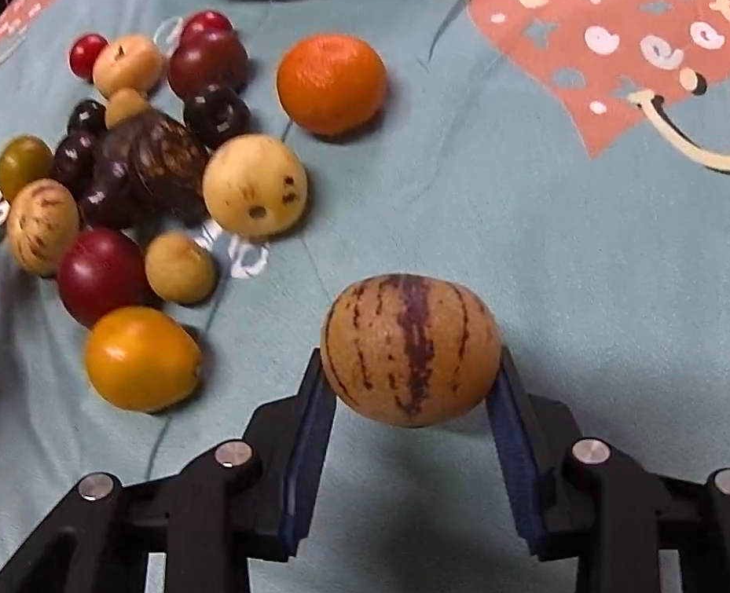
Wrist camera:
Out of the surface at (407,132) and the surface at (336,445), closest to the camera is the surface at (336,445).
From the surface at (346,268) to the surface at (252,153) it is 53 millimetres.
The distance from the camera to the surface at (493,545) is 126 millimetres.
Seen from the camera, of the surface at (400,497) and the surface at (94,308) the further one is the surface at (94,308).
